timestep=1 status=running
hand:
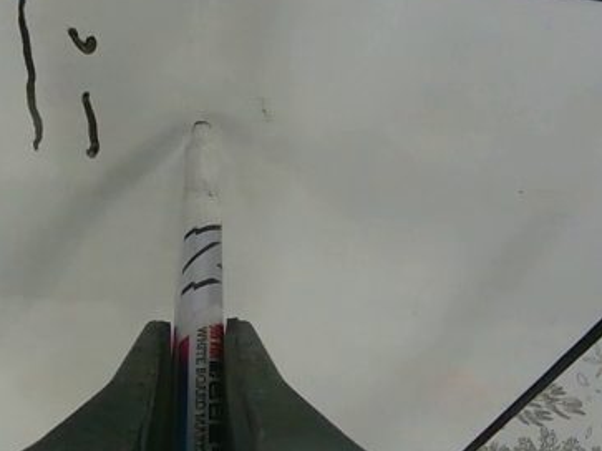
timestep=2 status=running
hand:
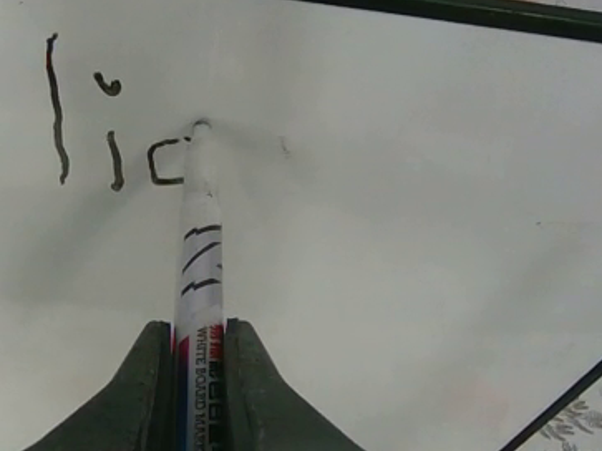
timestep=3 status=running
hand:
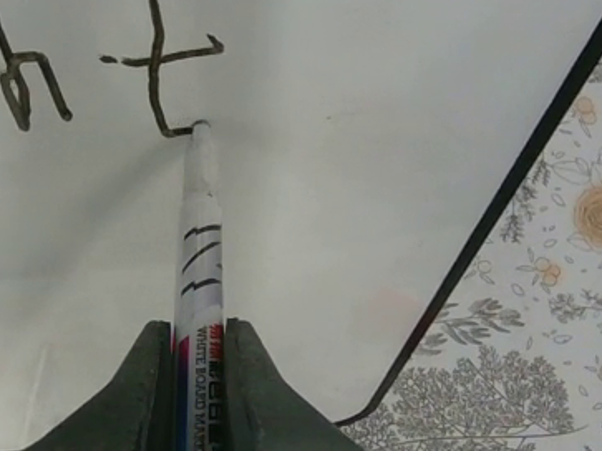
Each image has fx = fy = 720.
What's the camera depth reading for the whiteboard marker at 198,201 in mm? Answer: 159
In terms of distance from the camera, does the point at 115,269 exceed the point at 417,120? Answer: yes
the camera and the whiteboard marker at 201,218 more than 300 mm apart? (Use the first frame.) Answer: no
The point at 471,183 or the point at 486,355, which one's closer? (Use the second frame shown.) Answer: point at 471,183
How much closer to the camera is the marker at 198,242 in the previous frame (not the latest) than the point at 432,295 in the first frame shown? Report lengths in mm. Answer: 120
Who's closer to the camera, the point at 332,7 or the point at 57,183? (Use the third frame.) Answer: point at 332,7
